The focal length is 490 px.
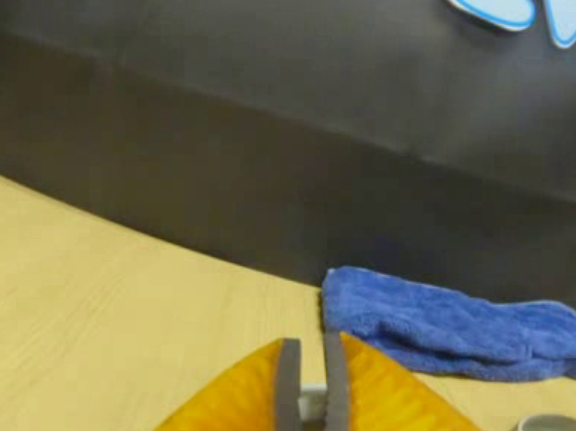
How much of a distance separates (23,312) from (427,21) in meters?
0.498

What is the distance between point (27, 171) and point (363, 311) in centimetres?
41.1

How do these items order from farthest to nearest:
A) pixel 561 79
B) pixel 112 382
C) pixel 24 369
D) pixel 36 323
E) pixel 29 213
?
pixel 561 79, pixel 29 213, pixel 36 323, pixel 112 382, pixel 24 369

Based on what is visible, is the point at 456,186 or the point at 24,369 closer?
the point at 24,369

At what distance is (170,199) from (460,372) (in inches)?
14.10

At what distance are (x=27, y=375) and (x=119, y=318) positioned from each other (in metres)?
0.110

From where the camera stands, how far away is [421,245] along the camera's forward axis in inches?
21.52

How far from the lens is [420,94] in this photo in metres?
0.490

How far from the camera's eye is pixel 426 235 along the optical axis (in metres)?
0.542

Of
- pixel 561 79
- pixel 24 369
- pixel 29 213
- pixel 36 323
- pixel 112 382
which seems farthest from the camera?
pixel 561 79

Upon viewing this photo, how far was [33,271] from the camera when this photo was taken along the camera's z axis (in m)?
0.338

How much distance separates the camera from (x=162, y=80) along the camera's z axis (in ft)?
1.528

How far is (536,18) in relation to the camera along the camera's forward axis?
18.62 inches

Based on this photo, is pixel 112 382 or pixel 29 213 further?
pixel 29 213

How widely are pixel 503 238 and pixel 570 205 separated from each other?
10.9cm

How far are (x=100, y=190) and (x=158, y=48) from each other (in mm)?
192

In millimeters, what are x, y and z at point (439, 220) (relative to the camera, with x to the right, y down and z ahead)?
(176, 11, 537)

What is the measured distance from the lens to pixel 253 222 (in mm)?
526

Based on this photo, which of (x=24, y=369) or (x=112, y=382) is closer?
(x=24, y=369)

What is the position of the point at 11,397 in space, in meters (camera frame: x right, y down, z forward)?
(-0.138, 0.112, 0.196)

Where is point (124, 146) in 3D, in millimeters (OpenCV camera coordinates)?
(-178, -80, 490)

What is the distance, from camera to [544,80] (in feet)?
1.625

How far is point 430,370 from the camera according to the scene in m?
0.390
